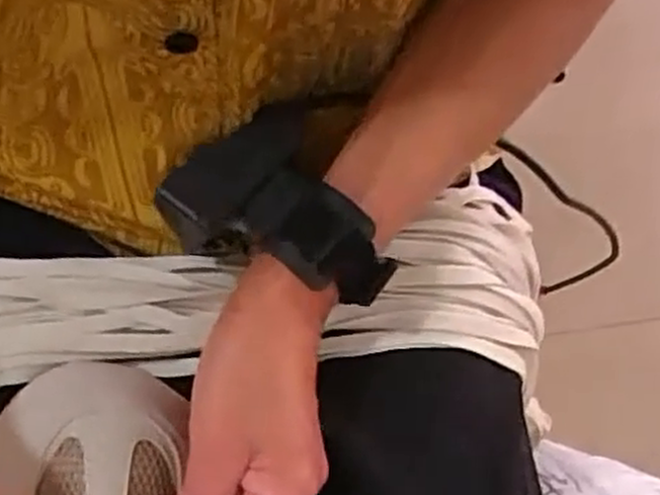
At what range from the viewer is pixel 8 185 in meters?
0.35

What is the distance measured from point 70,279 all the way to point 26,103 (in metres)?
0.08

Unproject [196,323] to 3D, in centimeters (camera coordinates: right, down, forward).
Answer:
(-6.0, 3.4, 35.2)

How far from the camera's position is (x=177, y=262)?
368 mm

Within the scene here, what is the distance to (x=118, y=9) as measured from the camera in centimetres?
29.0

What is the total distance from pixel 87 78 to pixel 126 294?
9.2cm

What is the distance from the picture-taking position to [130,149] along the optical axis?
13.44 inches

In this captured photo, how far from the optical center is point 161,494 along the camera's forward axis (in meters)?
0.32

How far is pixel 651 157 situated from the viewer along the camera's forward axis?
2.705 ft

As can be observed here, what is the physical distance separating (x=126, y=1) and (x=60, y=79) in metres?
0.05

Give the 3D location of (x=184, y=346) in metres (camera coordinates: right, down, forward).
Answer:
(-0.066, 0.045, 0.354)

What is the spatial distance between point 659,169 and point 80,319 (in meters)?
0.65

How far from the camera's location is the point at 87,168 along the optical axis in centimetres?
33.9

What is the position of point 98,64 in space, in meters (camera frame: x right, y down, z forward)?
(-0.092, -0.071, 0.319)

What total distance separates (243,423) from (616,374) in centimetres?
57.0

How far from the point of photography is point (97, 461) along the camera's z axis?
1.010 feet

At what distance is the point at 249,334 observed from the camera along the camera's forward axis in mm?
300
